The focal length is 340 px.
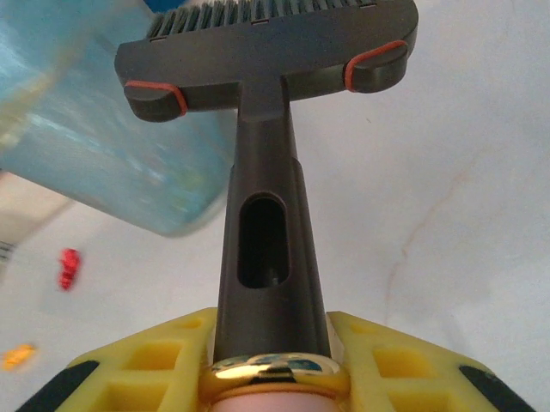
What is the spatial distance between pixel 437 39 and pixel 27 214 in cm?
90.6

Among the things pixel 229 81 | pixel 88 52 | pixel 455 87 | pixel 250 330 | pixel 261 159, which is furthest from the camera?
pixel 455 87

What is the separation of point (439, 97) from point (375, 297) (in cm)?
20.8

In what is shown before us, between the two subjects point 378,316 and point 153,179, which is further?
point 153,179

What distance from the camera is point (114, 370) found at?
62mm

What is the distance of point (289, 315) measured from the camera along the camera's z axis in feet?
0.221

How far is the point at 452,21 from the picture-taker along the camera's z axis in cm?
37.2

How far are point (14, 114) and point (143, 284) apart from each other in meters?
0.270

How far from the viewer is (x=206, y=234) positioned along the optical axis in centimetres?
43.4

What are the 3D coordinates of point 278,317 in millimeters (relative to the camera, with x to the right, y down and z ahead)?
(1, 22, 67)

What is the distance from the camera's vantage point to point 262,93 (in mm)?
121

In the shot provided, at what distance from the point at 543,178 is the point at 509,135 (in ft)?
0.160

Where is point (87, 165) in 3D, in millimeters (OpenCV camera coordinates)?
(-181, -40, 326)

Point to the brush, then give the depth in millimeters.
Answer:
(266,51), 139 millimeters

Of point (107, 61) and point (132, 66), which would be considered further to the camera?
point (107, 61)

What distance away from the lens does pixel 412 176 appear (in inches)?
12.19

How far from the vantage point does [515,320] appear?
219 mm

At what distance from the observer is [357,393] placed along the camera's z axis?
6.1 centimetres
